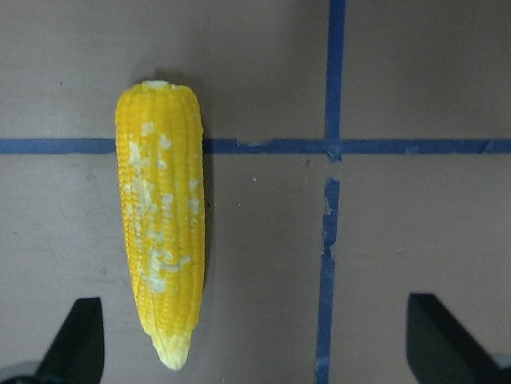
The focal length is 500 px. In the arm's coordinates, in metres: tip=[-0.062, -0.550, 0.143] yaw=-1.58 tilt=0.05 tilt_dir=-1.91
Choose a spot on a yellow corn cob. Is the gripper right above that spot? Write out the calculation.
Yellow corn cob: pixel (158, 111)
Going straight down, the gripper lands at: (220, 183)
Error right in the image ≈ -0.035 m
Error up in the image ≈ 0.054 m
Image right, in the arm's axes = (cos(yaw), sin(yaw)) = (cos(-1.58), sin(-1.58)) = (-0.009, -1.000)
Image up, in the arm's axes = (-sin(yaw), cos(yaw)) = (1.000, -0.009)
Move = error right × image right + error up × image up = -0.035 × (-0.009, -1.000) + 0.054 × (1.000, -0.009) = (0.054, 0.035) m
Target = tip + move = (-0.062, -0.550) + (0.054, 0.035) = (-0.008, -0.515) m
Distance to move = √(0.054² + 0.035²) = 0.064 m
Lined up (within 0.02 m)? 0.064 ≥ 0.02, so no
